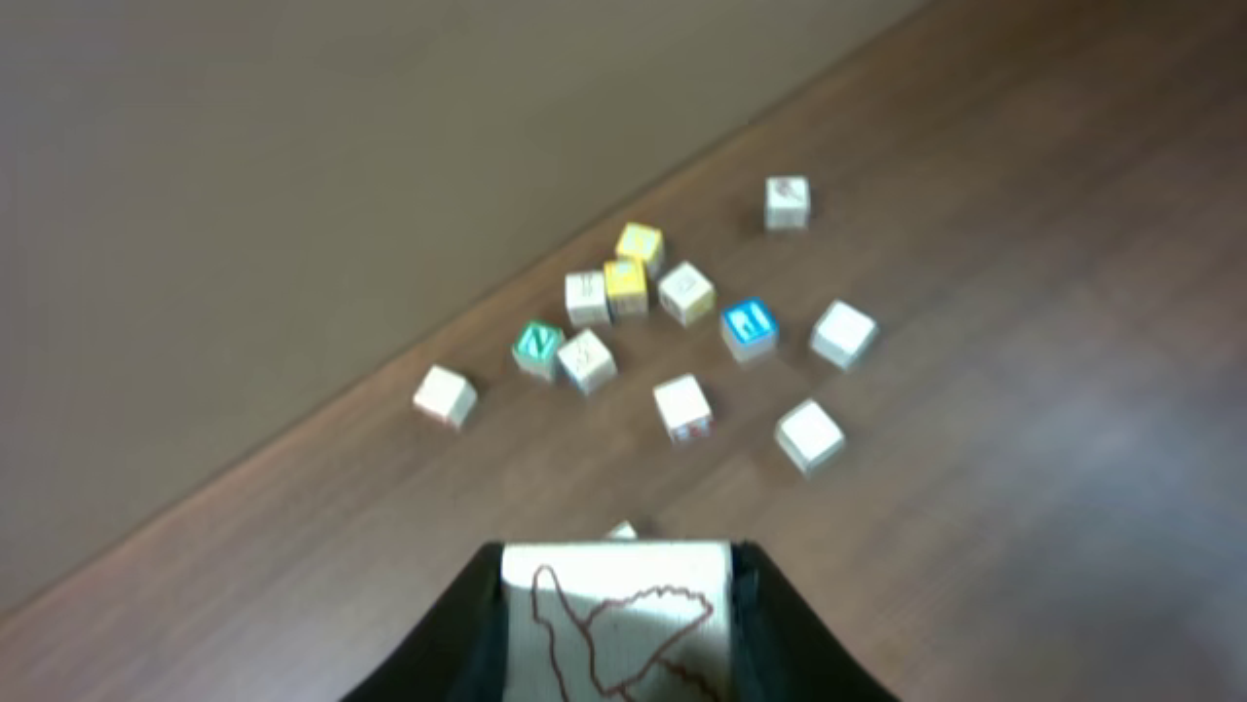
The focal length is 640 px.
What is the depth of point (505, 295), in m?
0.53
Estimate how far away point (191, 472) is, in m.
0.47
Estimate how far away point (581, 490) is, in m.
0.45
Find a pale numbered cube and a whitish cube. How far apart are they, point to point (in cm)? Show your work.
Pale numbered cube: pixel (443, 398), depth ≈ 45.8 cm
Whitish cube: pixel (790, 186), depth ≈ 50.0 cm
Gap across the image ≈ 31.0 cm
Depth gap = 50.0 - 45.8 = 4.2 cm
Straight-line distance = sqrt(gap across the image^2 + depth gap^2) = sqrt(31.0^2 + 4.2^2) = 31.3 cm
